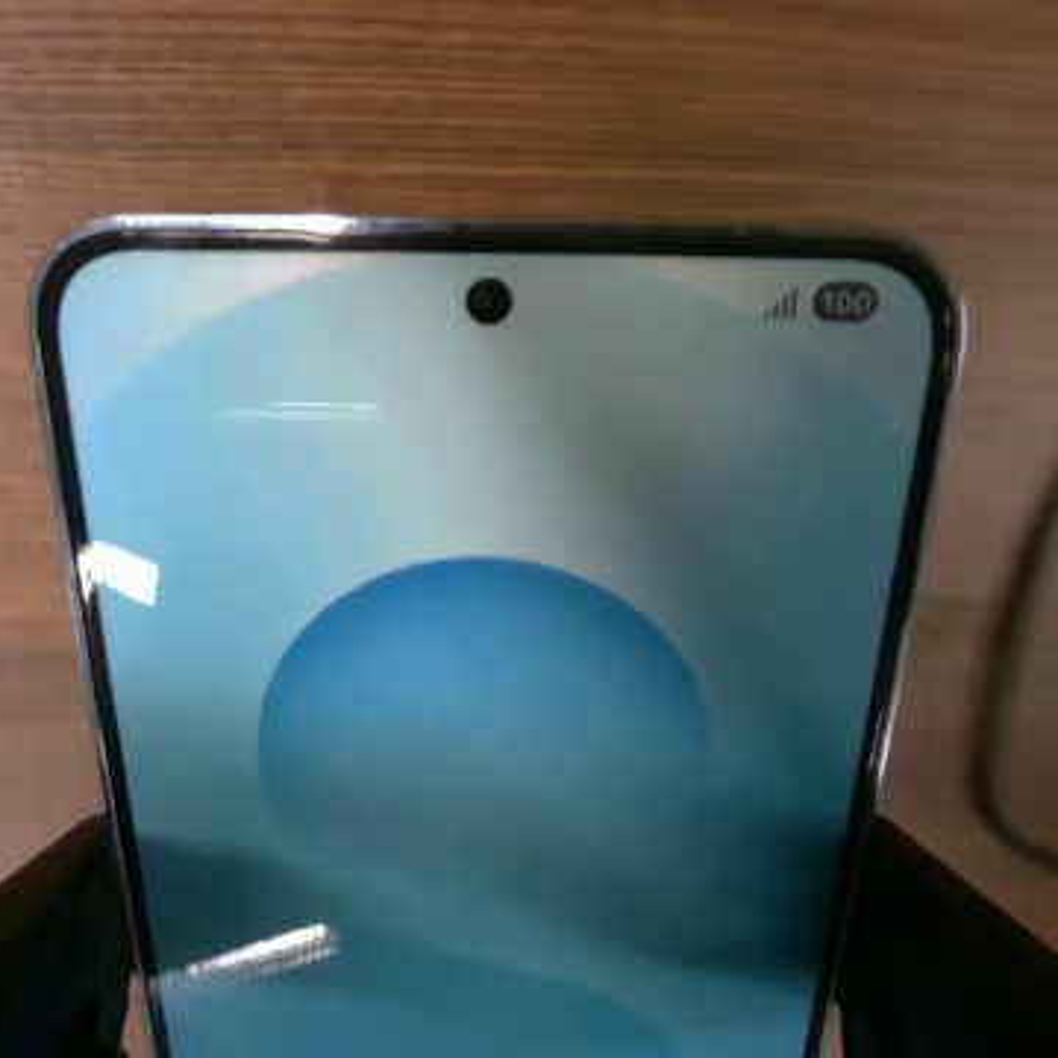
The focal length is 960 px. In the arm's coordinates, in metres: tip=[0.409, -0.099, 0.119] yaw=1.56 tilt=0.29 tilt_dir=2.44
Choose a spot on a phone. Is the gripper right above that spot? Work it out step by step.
Phone: pixel (492, 589)
Where the gripper would land: (485, 868)
Offset right in the picture ≈ -0.001 m
Offset up in the picture ≈ 0.032 m
Picture right, in the arm's axes = (cos(yaw), sin(yaw)) = (cos(1.56), sin(1.56)) = (0.011, 1.000)
Picture up, in the arm's axes = (-sin(yaw), cos(yaw)) = (-1.000, 0.011)
Move = offset right × picture right + offset up × picture up = -0.001 × (0.011, 1.000) + 0.032 × (-1.000, 0.011) = (-0.032, -0.001) m
New position = tip + move = (0.409, -0.099) + (-0.032, -0.001) = (0.377, -0.100) m
Distance to move = √((-0.032)² + (-0.001)²) = 0.032 m
Lined up (within 0.02 m)? 0.032 ≥ 0.02, so no
